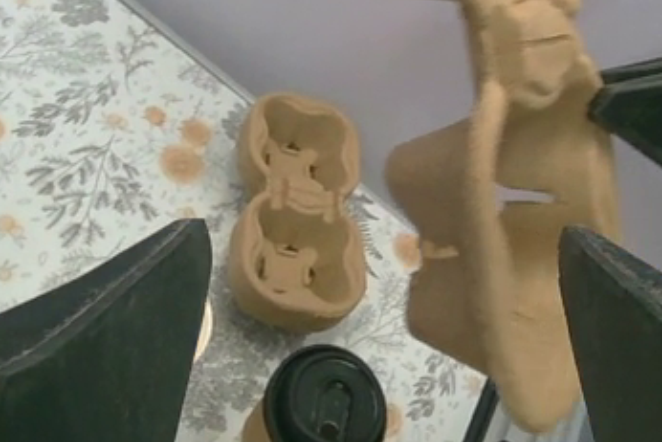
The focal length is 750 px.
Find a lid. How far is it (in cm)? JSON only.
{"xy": [324, 404], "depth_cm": 49.0}
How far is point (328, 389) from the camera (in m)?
0.498
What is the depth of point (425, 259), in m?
0.219
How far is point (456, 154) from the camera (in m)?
0.194
